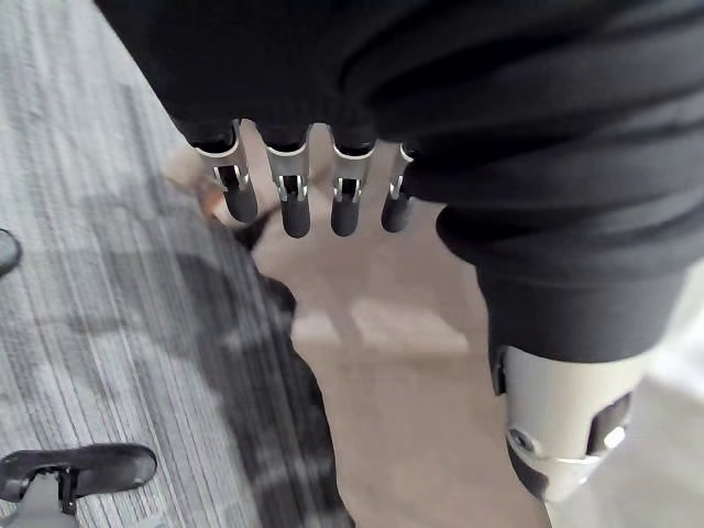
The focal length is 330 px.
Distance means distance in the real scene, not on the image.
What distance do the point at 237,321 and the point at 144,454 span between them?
9.18 inches

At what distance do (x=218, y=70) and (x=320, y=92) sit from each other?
0.022 metres

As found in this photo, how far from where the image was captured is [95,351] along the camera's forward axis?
476 millimetres

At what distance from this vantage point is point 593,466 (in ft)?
0.331

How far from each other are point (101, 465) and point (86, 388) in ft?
0.358

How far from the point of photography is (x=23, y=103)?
444 mm

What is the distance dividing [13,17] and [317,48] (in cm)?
67.9

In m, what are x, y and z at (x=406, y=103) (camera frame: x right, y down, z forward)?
(0.009, -0.032, 0.063)

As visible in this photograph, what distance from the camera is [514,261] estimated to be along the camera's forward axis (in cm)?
6.9

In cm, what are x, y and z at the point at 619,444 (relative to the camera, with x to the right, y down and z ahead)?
(17.9, 11.8, 22.9)

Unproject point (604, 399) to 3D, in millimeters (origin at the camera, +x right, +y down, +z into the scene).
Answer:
(60, 31, 81)

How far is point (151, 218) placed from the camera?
0.522 metres

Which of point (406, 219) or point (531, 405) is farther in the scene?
point (406, 219)

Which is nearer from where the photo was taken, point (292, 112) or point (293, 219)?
point (292, 112)

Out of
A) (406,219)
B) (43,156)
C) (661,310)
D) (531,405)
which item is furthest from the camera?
(43,156)

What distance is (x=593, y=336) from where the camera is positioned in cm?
7.1

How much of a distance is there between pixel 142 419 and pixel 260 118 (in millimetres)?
578

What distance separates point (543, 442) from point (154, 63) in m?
0.137

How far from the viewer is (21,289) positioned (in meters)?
0.436

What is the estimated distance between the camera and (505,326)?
0.084m

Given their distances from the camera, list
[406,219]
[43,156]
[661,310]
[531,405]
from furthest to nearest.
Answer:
[43,156], [406,219], [531,405], [661,310]

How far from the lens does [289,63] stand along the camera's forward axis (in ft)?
0.218
